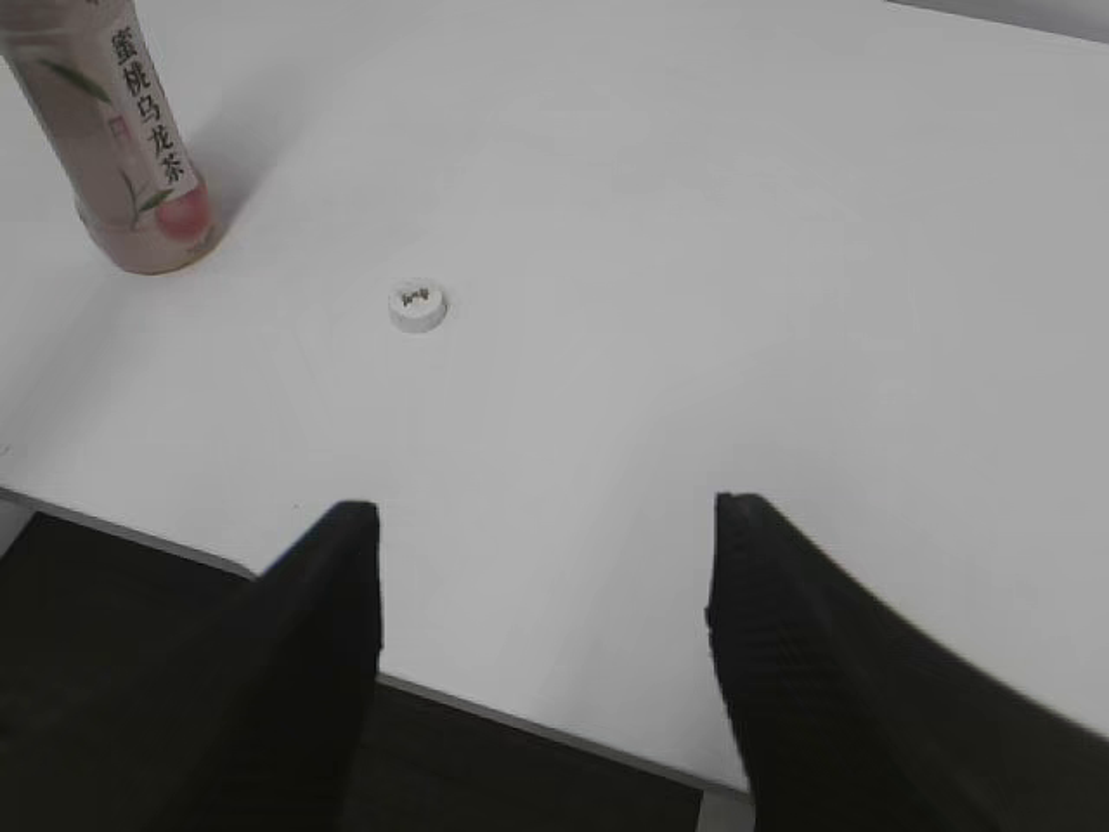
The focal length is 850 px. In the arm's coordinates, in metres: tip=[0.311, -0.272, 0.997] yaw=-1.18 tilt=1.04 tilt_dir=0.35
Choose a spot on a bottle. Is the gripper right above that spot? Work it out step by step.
Bottle: at (78, 59)
Going straight down, the gripper lands at: (496, 822)
Error right in the picture ≈ -0.188 m
Error up in the picture ≈ 0.280 m
Picture right, in the arm's axes = (cos(yaw), sin(yaw)) = (cos(-1.18), sin(-1.18)) = (0.381, -0.925)
Picture up, in the arm's axes = (-sin(yaw), cos(yaw)) = (0.925, 0.381)
Move = error right · picture right + error up · picture up = -0.188 · (0.381, -0.925) + 0.280 · (0.925, 0.381) = (0.187, 0.281) m
New position = tip + move = (0.311, -0.272) + (0.187, 0.281) = (0.498, 0.009) m
Distance to move = √(0.187² + 0.281²) = 0.338 m
Lined up (within 0.02 m)? 0.338 ≥ 0.02, so no
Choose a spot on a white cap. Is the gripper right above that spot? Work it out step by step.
White cap: at (418, 304)
Going straight down, the gripper lands at: (496, 822)
Error right in the picture ≈ -0.046 m
Error up in the picture ≈ 0.238 m
Picture right, in the arm's axes = (cos(yaw), sin(yaw)) = (cos(-1.18), sin(-1.18)) = (0.381, -0.925)
Picture up, in the arm's axes = (-sin(yaw), cos(yaw)) = (0.925, 0.381)
Move = error right · picture right + error up · picture up = -0.046 · (0.381, -0.925) + 0.238 · (0.925, 0.381) = (0.203, 0.133) m
New position = tip + move = (0.311, -0.272) + (0.203, 0.133) = (0.514, -0.139) m
Distance to move = √(0.203² + 0.133²) = 0.243 m
Lined up (within 0.02 m)? 0.243 ≥ 0.02, so no
